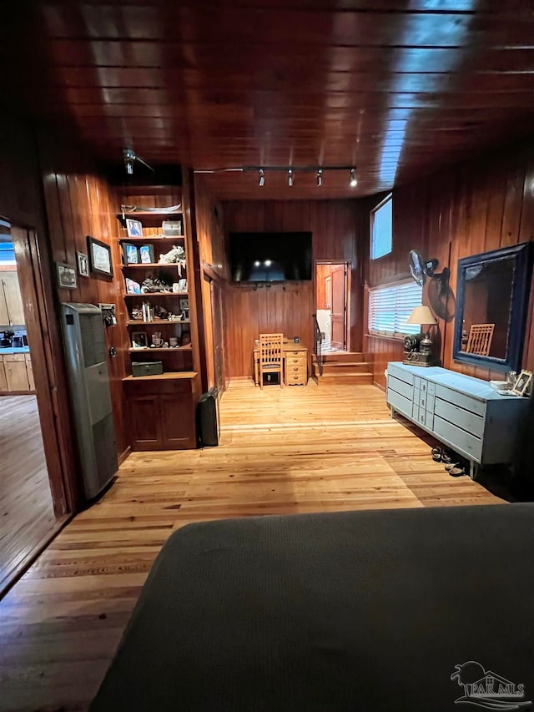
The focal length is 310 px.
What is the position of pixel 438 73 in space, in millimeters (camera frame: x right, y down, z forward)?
(1072, -1763, 1916)

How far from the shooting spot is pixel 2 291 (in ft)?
18.0

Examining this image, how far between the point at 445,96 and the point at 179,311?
2913 mm

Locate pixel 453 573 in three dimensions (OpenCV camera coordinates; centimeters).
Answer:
(59, 69, 98)

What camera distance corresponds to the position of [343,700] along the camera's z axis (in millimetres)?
660

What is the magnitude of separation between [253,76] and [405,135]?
163 centimetres

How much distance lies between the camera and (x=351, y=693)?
674 millimetres

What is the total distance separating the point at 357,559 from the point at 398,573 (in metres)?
0.13

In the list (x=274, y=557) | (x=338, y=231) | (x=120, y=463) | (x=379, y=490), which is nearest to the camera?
(x=274, y=557)

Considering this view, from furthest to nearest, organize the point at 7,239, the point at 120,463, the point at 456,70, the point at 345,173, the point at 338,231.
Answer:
the point at 338,231, the point at 7,239, the point at 345,173, the point at 120,463, the point at 456,70

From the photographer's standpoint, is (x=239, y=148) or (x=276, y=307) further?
(x=276, y=307)

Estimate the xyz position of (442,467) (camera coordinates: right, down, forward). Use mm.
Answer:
(1666, 1052, 2906)

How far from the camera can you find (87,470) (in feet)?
7.99

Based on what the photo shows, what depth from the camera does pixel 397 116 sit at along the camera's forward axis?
7.95ft

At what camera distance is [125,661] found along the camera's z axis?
0.75 m

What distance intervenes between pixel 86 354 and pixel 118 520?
50.7 inches

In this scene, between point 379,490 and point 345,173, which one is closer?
point 379,490

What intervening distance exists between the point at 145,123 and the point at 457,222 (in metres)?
3.26

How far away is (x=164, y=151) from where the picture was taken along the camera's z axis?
291 cm

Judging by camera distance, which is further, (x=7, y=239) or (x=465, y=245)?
(x=7, y=239)

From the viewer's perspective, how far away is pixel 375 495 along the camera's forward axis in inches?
97.7

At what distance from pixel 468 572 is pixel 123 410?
3.10 meters

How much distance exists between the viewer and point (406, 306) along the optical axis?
4688mm
